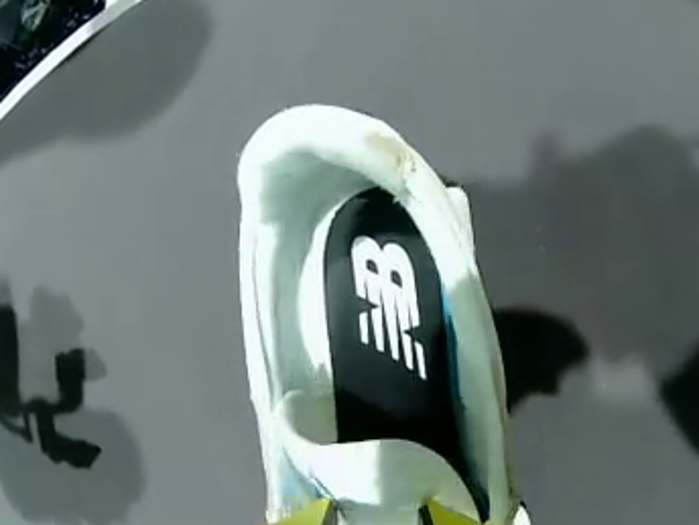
| nearest to cam (pixel <116, 393>|pixel <545, 523>) | Pixel <545, 523>. |
| more distant of pixel <202, 300> / pixel <555, 137> | Pixel <202, 300>. |
| distance camera to pixel <155, 204> | 263 mm. |
| measured depth of pixel <673, 39> | 197 mm. |
| depth to pixel <187, 104> | 267 mm. |
